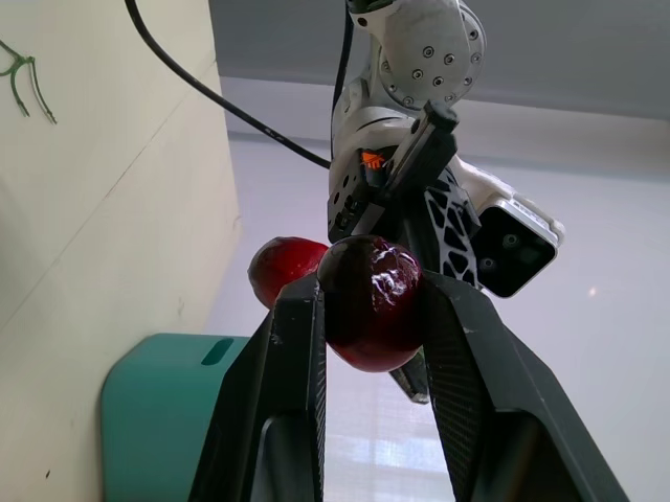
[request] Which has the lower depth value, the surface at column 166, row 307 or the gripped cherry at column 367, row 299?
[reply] gripped cherry at column 367, row 299
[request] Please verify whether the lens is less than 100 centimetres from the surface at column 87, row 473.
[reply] yes
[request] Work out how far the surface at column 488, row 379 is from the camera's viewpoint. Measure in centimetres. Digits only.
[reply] 6.0
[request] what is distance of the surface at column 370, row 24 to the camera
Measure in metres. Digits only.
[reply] 0.211
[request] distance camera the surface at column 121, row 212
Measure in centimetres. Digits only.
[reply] 44.8
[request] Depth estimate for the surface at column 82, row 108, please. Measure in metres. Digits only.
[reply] 0.367
